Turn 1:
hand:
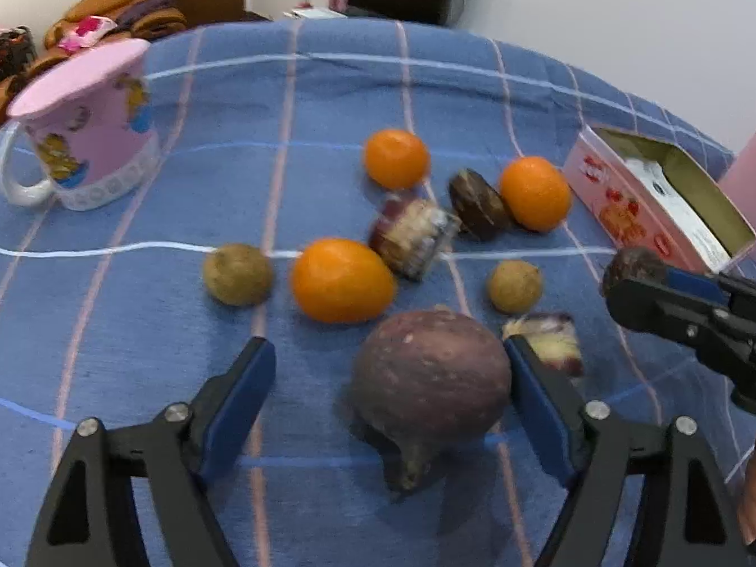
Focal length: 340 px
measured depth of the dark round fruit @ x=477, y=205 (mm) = 166
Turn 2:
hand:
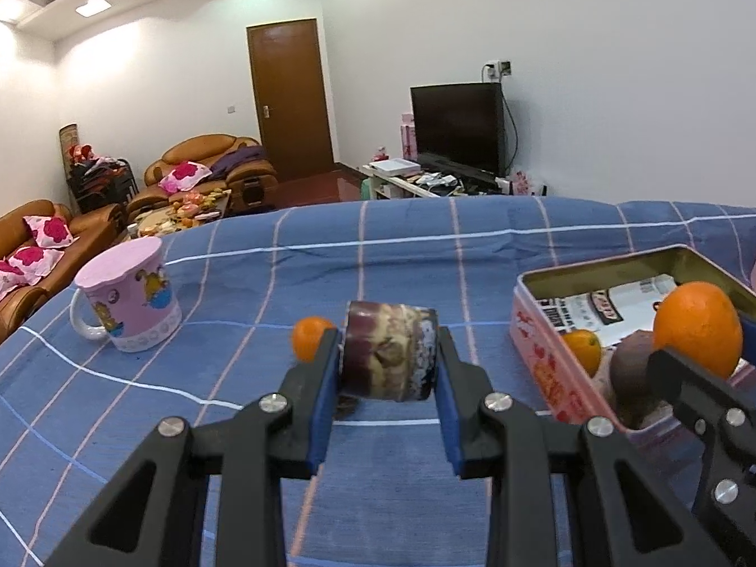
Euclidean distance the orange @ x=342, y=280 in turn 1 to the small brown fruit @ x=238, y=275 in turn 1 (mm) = 42
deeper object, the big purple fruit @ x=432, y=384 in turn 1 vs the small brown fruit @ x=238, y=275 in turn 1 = small brown fruit
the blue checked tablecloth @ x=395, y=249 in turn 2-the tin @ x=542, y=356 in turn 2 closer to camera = tin
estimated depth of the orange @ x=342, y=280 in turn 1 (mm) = 122
